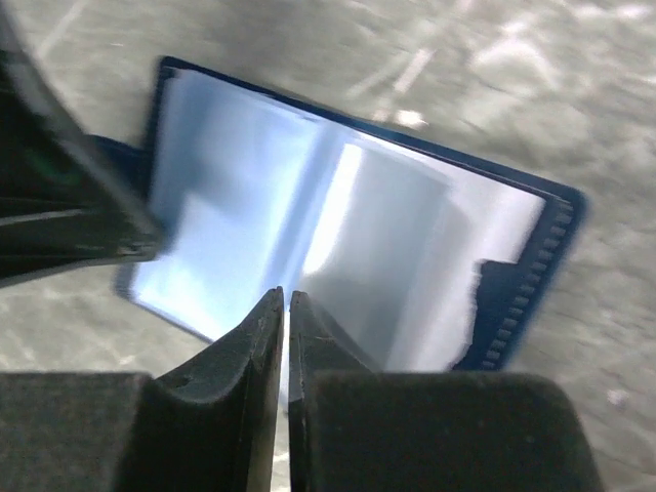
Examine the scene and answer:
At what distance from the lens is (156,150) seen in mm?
174

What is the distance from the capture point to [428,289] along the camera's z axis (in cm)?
15.7

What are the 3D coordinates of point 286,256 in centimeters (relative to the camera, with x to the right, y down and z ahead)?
(-1.6, 0.4, 16.7)

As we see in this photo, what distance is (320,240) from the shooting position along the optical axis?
0.535 feet

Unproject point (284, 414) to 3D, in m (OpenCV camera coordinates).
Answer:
(-0.004, 0.016, 0.043)

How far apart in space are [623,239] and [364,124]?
88 mm

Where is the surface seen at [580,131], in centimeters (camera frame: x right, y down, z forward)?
(7.5, -3.4, 13.7)

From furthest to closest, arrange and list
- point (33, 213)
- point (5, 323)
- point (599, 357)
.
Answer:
point (5, 323) → point (599, 357) → point (33, 213)

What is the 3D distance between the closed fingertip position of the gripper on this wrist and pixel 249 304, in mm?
32

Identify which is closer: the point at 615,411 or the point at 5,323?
the point at 615,411

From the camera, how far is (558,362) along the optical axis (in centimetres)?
14.9

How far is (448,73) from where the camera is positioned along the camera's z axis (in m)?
0.14

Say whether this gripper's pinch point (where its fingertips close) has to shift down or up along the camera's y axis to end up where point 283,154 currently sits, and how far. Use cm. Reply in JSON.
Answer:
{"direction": "up", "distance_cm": 5.1}

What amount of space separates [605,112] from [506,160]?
0.096 feet

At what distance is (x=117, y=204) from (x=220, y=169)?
4.1 centimetres

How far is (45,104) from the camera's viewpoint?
10.7 centimetres

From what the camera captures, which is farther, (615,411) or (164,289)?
(164,289)

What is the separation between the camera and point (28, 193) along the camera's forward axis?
0.12 metres

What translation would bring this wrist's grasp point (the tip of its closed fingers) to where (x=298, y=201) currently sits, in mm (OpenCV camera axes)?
(3, -34, 14)

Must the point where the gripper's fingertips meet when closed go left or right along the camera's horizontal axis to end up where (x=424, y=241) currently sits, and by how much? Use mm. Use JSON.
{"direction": "right", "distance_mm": 47}

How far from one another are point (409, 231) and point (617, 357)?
76 mm

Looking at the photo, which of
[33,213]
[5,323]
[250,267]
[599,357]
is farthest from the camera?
[5,323]

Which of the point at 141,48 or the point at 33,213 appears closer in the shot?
the point at 33,213

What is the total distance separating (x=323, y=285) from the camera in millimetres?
166

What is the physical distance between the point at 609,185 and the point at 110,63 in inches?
7.41

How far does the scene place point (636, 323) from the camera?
141 millimetres
